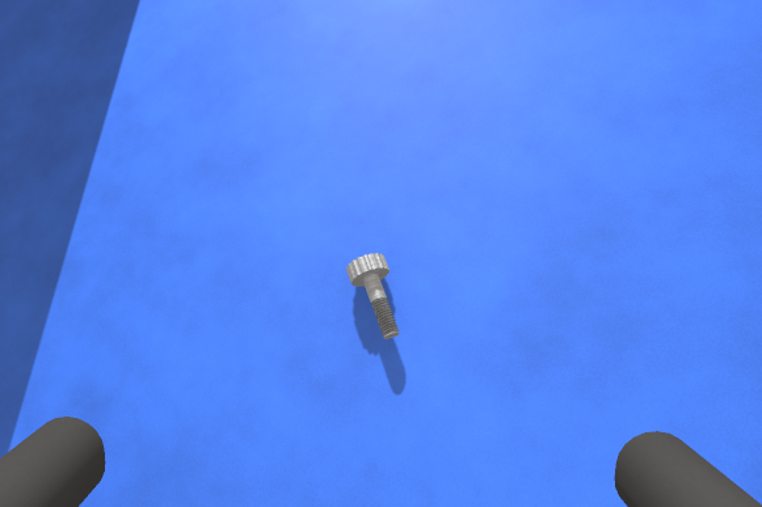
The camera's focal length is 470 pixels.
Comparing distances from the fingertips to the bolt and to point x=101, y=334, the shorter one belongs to the bolt.
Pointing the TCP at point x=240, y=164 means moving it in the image up.
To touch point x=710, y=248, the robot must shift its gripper 0.148 m to the right, 0.026 m up and 0.117 m forward.
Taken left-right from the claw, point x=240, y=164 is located 0.070 m to the left.
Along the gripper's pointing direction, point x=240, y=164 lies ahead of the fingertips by 0.196 m.
